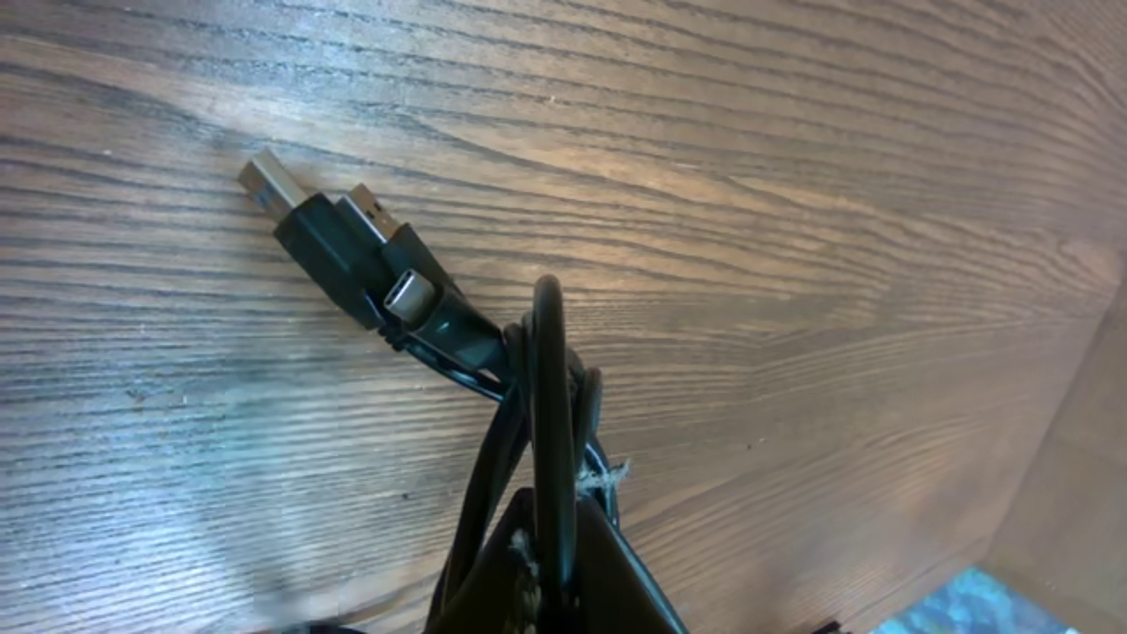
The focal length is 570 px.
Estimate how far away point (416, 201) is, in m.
0.17
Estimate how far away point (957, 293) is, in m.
0.41
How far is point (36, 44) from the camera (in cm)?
11.6
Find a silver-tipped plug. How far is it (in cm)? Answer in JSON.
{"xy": [268, 182], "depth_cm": 14.1}
